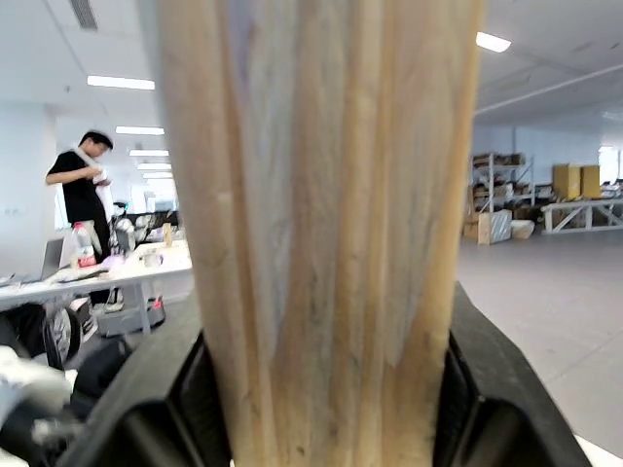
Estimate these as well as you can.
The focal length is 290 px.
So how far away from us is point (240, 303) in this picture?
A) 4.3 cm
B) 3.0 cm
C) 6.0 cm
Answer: C
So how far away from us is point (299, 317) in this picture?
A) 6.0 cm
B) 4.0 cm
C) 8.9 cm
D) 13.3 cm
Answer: A
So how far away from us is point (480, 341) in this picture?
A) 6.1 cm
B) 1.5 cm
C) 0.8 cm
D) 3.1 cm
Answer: A
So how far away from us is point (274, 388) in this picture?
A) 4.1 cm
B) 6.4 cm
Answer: B
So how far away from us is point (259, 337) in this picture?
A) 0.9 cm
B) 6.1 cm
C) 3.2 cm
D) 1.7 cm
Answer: B
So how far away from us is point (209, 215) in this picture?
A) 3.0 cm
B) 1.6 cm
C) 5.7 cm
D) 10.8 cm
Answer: C
